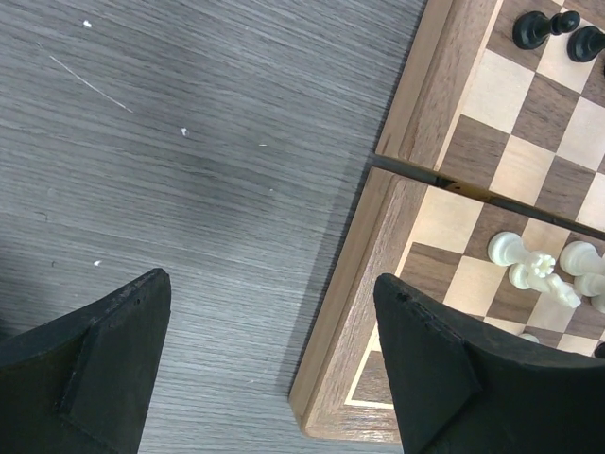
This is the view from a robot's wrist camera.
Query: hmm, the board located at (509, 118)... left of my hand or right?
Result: Right
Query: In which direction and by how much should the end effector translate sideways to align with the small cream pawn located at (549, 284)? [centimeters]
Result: Right: 13.1 cm
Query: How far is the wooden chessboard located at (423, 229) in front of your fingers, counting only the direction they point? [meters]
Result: Roughly 0.042 m
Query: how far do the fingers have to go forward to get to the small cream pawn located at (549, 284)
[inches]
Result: Roughly 0.8 in
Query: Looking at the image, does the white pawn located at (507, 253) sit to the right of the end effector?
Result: Yes
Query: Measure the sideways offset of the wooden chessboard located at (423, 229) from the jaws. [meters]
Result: Right: 0.072 m
